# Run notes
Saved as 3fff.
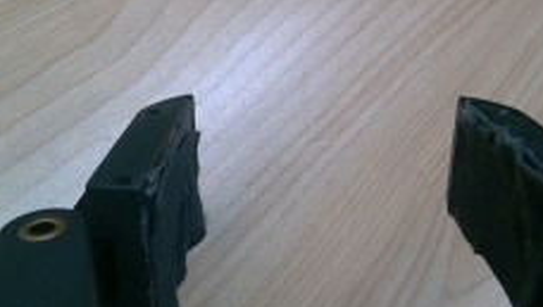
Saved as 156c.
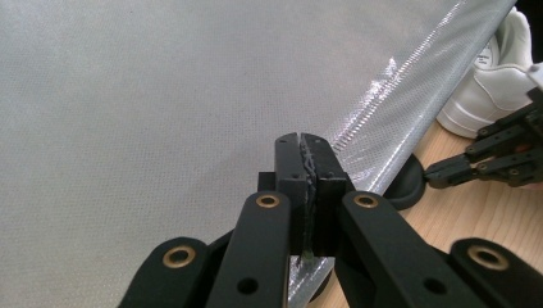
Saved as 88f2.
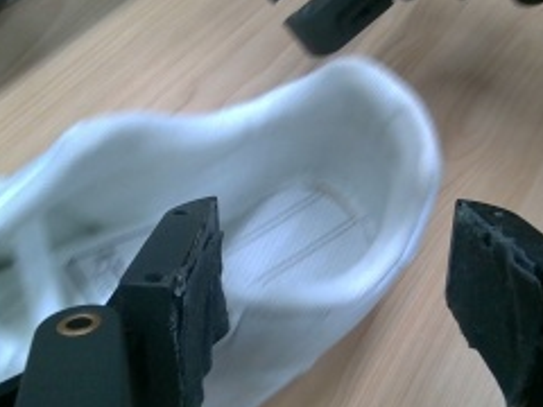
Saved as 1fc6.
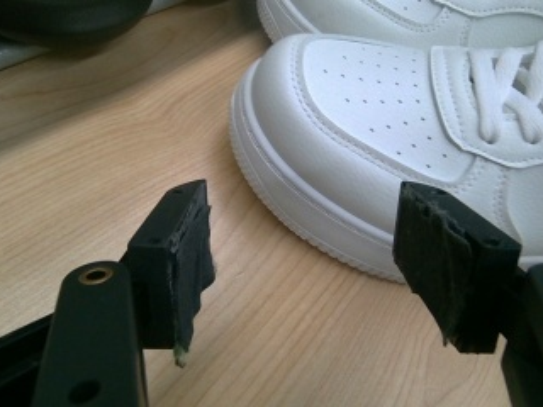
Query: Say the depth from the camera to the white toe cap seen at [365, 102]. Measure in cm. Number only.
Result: 14.3
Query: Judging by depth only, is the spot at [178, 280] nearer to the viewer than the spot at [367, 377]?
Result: Yes.
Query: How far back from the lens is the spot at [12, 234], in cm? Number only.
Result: 13.6
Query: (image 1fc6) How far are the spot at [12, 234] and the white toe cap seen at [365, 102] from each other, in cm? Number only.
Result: 14.4
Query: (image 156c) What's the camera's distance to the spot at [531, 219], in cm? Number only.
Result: 31.1
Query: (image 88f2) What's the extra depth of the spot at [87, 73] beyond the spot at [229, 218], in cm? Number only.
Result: 4.2
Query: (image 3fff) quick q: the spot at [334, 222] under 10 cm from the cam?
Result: No.
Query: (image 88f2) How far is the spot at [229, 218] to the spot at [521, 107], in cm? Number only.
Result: 19.8
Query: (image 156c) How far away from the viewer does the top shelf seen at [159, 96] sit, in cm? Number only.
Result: 16.3
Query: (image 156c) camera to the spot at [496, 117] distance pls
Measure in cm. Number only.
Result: 31.3
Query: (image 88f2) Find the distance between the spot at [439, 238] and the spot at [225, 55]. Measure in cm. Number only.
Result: 15.2
